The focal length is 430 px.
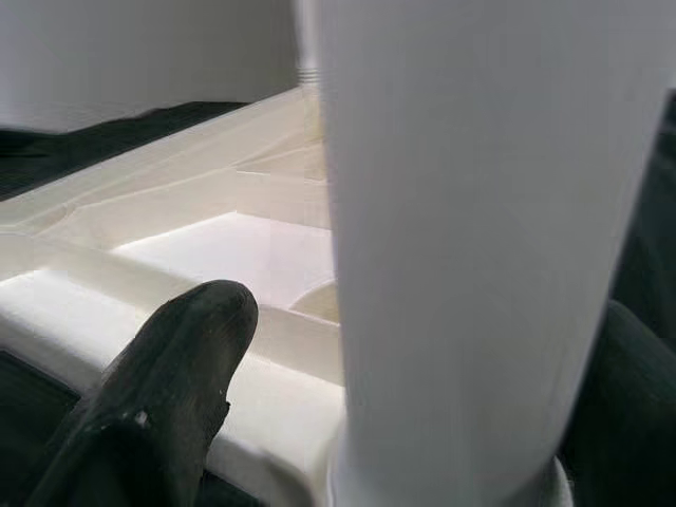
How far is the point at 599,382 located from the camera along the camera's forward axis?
0.209ft

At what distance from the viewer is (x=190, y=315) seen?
0.07 m

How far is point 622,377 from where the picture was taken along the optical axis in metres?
0.06

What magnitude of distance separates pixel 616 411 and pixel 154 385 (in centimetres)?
6.7

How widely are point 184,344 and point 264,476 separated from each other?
0.07 m

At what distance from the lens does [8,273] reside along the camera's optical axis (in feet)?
0.72

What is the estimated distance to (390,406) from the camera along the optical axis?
63 millimetres

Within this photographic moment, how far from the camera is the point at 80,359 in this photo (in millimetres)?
166

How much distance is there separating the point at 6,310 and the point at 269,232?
151mm

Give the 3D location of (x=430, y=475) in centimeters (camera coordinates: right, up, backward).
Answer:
(1.4, -3.4, -6.4)

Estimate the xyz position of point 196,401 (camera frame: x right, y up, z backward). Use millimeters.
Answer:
(-23, -25, -69)

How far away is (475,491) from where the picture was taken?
6.4 centimetres

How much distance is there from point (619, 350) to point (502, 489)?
28 mm

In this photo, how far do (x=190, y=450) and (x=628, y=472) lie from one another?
0.07 metres

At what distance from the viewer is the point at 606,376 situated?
0.207 feet

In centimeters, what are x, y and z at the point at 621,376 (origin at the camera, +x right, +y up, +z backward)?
(4.1, -1.9, -6.2)

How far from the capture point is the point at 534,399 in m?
0.06
